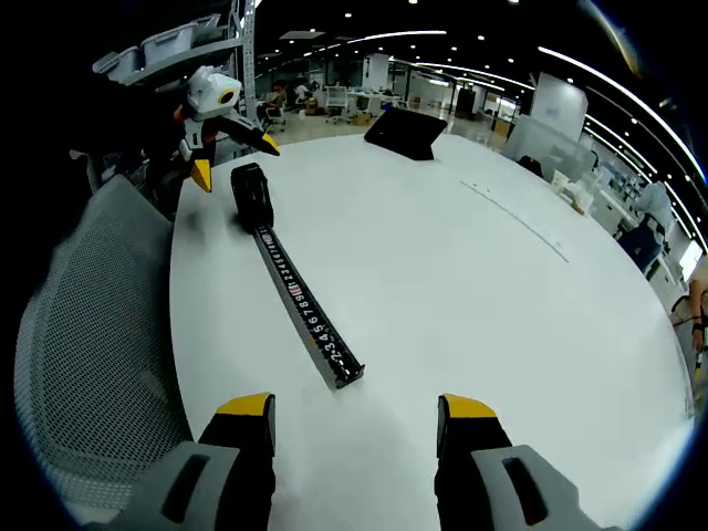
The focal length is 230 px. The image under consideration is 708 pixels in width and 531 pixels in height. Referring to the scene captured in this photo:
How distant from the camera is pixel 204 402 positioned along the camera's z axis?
0.153m

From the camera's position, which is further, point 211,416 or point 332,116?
point 332,116

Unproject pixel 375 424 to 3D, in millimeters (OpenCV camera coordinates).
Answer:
(15, 111, 156)

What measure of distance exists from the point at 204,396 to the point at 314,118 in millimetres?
4317

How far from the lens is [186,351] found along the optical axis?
0.184 m

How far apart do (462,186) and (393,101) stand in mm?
4473

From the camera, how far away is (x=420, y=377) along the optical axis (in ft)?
0.602

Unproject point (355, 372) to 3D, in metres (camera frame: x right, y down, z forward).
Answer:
(0.000, 0.072, 0.174)

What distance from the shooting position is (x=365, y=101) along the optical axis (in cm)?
316.0

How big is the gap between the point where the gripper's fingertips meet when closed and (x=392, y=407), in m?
0.062

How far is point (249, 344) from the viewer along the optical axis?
0.197m

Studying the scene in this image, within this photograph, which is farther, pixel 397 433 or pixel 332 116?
pixel 332 116

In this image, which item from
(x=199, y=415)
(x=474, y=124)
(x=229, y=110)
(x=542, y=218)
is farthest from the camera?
(x=474, y=124)

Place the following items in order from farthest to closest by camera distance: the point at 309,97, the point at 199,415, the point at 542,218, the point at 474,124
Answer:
the point at 474,124 > the point at 309,97 > the point at 542,218 > the point at 199,415

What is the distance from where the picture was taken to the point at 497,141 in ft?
12.068

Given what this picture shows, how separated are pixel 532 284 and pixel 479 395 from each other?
0.197 m

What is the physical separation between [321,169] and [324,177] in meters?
0.045

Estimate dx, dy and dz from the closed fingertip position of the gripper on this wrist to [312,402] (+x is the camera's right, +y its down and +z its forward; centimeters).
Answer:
(-3.9, 3.5, 4.1)

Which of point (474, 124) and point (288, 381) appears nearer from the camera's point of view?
point (288, 381)

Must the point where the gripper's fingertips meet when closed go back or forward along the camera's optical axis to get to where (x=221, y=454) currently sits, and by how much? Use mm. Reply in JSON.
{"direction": "back", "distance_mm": 76}

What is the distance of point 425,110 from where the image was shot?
14.284 ft

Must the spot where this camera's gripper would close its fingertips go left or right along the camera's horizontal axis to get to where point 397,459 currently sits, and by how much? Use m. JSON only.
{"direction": "right", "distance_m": 0.027}

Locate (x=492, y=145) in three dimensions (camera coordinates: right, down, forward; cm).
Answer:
(268.2, -264.4, 346.5)

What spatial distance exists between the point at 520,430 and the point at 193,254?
44.4cm

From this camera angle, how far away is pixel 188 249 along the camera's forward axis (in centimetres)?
28.5

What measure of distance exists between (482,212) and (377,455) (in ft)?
1.372

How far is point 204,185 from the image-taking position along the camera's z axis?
0.239 meters
